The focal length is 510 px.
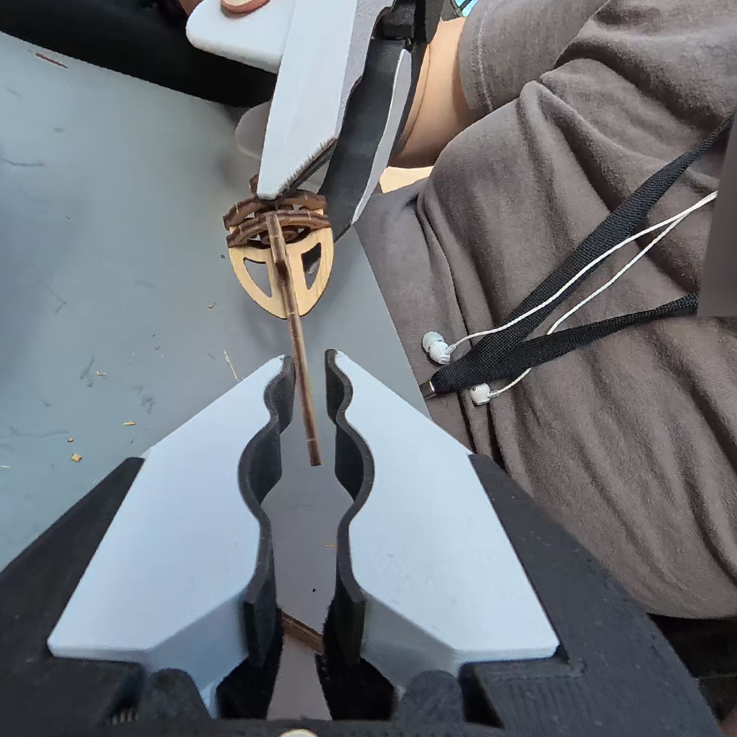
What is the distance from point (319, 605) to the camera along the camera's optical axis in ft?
0.585

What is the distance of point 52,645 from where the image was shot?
5.8cm

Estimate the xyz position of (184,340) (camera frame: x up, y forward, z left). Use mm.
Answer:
(9, 182, 68)

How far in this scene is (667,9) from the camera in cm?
29.4

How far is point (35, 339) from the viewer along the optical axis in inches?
5.65

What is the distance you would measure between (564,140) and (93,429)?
279mm

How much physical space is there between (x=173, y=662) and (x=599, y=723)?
0.050m

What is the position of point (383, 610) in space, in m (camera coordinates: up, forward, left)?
(-0.033, 0.067, -0.002)

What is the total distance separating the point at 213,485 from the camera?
0.085 m

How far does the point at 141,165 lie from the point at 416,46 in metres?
0.118

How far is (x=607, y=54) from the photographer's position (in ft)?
0.990

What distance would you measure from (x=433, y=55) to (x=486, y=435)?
268 mm

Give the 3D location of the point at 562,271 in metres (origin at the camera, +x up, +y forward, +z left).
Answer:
(0.046, 0.275, -0.095)

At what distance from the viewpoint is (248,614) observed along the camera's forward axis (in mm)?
67

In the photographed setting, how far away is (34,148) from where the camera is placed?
170 millimetres

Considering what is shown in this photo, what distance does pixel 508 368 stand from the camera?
0.285 meters
